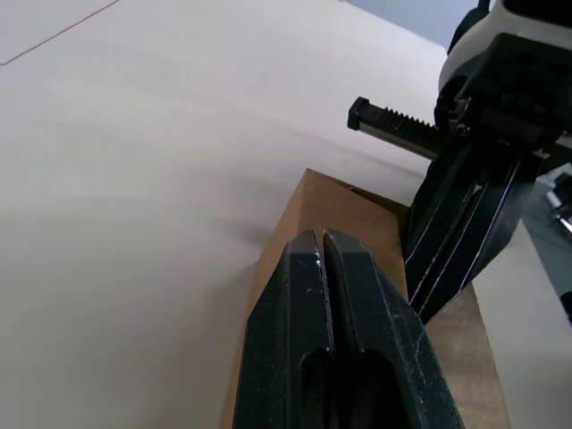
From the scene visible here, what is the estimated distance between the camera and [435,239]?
109 millimetres

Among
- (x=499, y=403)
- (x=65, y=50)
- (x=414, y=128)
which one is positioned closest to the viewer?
(x=499, y=403)

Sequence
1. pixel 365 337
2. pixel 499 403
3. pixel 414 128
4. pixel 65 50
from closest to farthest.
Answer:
pixel 365 337 → pixel 499 403 → pixel 414 128 → pixel 65 50

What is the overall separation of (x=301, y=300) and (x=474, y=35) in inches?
5.11

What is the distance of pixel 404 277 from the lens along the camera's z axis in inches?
4.11

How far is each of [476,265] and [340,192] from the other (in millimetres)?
50

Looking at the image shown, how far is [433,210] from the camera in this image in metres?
0.11

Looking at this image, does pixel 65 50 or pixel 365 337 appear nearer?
pixel 365 337

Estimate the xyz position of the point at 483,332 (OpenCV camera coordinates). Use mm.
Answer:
(59, 36, 104)

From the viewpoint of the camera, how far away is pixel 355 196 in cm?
12.9

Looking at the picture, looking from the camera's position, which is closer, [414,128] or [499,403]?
[499,403]

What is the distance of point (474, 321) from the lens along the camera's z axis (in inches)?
4.12

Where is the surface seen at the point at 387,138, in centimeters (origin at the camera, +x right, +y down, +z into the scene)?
(4.2, -3.1, 14.6)

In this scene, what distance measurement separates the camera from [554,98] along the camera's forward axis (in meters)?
0.11

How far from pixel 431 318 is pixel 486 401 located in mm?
26

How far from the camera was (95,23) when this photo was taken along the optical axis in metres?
0.26

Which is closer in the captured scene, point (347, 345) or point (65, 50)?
point (347, 345)

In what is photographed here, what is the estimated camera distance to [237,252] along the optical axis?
0.17 m

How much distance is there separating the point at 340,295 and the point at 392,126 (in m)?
0.10

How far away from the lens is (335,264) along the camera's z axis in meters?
0.07

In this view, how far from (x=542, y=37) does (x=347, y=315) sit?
0.12m

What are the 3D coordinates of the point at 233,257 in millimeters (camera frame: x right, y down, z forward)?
(-24, 21, 165)

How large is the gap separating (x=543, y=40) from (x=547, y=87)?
0.055ft
